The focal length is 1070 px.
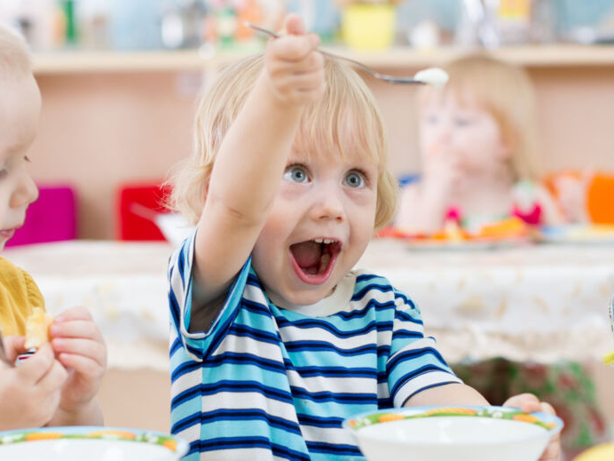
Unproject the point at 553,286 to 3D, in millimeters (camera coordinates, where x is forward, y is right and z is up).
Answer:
(1822, 425, -97)

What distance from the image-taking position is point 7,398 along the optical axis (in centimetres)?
72

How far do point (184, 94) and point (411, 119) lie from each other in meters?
0.86

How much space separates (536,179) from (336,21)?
131cm

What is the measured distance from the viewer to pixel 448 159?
9.01 feet

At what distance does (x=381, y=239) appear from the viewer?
260cm

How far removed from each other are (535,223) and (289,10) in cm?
163

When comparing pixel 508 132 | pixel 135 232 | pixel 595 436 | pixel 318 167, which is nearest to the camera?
pixel 318 167

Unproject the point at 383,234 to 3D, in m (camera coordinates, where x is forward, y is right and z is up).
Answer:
(2.81, 0.20, -0.01)

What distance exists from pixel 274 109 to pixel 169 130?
11.1 feet

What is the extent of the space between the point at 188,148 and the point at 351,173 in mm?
3190

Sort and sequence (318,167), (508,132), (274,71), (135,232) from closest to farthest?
(274,71) < (318,167) < (508,132) < (135,232)

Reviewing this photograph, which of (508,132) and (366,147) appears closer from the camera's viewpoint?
(366,147)

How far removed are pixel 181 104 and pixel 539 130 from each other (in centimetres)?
135

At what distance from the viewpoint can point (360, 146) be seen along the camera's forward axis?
0.93 m

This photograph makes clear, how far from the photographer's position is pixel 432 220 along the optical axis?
2773 millimetres

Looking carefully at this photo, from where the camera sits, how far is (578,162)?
4017mm

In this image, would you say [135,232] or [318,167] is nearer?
[318,167]

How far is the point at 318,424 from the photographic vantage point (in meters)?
0.93

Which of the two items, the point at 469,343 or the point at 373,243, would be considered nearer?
the point at 469,343

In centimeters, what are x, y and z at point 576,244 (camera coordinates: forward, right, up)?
(221, 56, -3)

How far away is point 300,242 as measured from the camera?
94 centimetres

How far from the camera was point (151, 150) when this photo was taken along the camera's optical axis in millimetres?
4124
